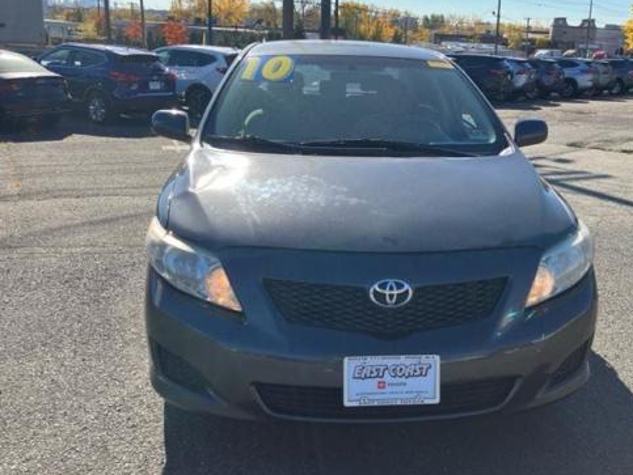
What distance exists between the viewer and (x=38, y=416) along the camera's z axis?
11.0 feet

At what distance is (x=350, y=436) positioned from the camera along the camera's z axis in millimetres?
3189

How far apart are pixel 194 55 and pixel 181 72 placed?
501 millimetres

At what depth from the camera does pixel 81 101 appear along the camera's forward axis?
15333 millimetres

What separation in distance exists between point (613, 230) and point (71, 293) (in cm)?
493

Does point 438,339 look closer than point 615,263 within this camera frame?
Yes

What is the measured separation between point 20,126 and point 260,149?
11609 mm

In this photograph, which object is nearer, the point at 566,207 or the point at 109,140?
the point at 566,207

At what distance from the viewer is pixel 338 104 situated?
4.13 meters

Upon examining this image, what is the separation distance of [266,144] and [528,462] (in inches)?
77.0

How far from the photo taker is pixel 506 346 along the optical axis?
264cm

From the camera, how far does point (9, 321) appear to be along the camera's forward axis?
4.52m

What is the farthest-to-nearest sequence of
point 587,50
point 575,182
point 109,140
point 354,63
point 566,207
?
1. point 587,50
2. point 109,140
3. point 575,182
4. point 354,63
5. point 566,207

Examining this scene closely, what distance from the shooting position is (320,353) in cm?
256

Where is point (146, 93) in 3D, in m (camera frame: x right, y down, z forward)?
(-3.36, -2.85, 14.88)

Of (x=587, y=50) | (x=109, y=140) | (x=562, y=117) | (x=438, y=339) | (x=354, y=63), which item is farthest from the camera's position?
(x=587, y=50)

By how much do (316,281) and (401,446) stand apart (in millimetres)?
970

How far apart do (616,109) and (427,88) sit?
23964 mm

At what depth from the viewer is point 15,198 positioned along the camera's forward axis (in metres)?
8.08

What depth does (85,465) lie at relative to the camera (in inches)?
118

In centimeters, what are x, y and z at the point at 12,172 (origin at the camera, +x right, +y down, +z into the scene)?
(-391, -84, 973)

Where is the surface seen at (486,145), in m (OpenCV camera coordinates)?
(0.90, -0.48, 3.85)

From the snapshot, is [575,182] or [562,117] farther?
[562,117]
